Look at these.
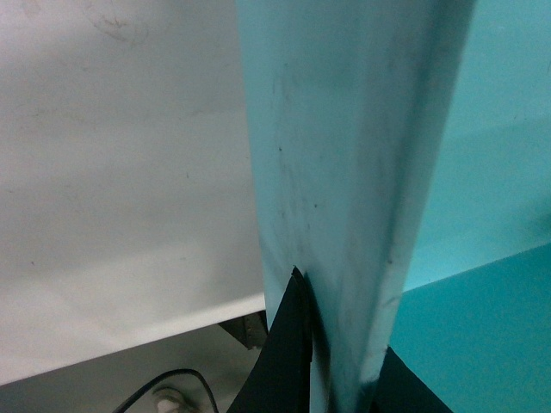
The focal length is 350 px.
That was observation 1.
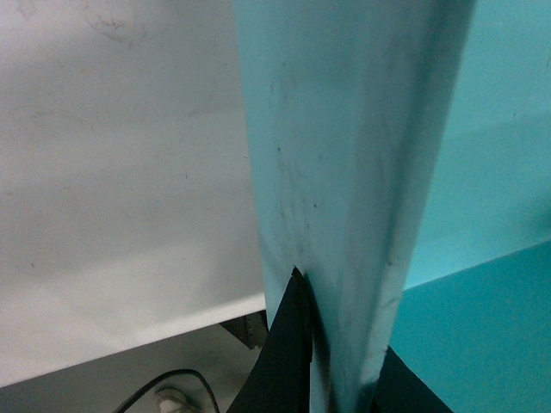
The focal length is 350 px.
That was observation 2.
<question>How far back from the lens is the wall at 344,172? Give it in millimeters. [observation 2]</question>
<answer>roughly 57 millimeters</answer>
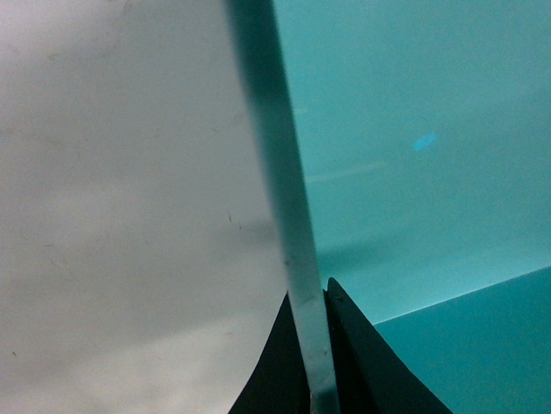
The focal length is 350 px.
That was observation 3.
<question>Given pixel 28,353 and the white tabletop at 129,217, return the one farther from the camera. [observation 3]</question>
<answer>pixel 28,353</answer>
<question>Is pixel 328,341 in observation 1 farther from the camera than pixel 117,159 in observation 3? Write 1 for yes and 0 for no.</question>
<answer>0</answer>
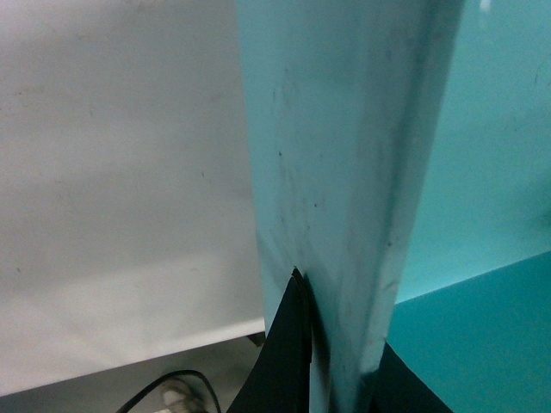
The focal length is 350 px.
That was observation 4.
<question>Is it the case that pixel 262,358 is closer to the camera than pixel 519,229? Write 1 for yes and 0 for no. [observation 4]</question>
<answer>1</answer>
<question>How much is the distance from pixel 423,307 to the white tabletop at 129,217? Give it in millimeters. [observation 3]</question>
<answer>roughly 152 millimeters</answer>
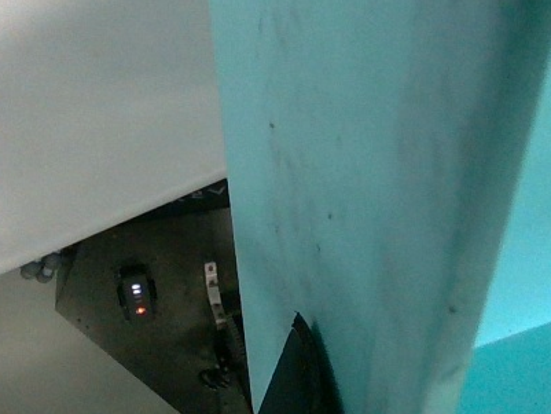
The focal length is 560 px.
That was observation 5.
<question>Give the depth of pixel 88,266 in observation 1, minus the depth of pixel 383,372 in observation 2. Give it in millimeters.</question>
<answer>167 millimeters</answer>
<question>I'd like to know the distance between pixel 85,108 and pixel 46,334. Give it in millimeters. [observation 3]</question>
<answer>roughly 119 millimeters</answer>
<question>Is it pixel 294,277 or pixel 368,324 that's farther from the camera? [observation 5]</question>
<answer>pixel 294,277</answer>
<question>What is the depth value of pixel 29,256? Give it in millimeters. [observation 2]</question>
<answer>roughly 220 millimeters</answer>
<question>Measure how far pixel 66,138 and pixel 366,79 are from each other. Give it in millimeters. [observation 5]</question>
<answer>roughly 213 millimeters</answer>
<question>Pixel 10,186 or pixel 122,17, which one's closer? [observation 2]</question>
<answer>pixel 122,17</answer>
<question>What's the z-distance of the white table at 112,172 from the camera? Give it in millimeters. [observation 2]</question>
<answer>roughly 208 millimeters</answer>
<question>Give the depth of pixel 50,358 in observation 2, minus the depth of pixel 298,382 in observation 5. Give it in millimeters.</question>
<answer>185 millimeters</answer>
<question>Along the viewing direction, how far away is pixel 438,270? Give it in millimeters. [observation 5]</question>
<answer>roughly 50 millimeters</answer>
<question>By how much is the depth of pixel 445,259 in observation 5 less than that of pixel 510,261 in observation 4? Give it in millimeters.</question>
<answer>173 millimeters</answer>
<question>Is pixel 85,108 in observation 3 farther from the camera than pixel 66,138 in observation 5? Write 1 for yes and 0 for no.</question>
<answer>0</answer>
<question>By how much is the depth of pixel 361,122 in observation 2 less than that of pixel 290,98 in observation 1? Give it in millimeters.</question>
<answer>22 millimeters</answer>
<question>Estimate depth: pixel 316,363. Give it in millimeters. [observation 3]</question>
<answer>roughly 69 millimeters</answer>
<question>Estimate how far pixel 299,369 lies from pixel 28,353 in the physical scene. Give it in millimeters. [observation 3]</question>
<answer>roughly 182 millimeters</answer>
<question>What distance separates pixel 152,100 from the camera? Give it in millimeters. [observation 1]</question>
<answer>roughly 193 millimeters</answer>
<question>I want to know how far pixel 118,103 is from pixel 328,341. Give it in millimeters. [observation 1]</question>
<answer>roughly 174 millimeters</answer>
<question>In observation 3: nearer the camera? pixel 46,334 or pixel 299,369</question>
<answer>pixel 299,369</answer>
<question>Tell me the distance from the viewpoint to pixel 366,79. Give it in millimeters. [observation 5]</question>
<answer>roughly 61 millimeters</answer>
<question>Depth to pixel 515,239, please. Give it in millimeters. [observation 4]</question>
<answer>roughly 216 millimeters</answer>
